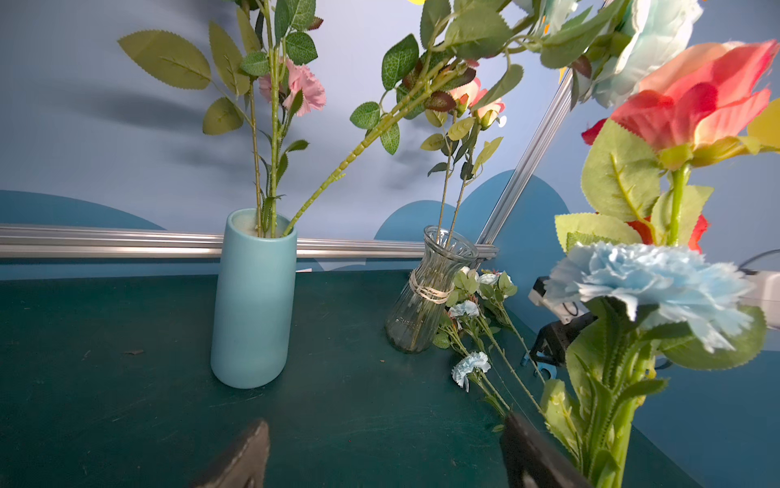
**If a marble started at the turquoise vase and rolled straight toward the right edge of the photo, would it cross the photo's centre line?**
yes

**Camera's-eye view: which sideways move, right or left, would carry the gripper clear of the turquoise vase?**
right

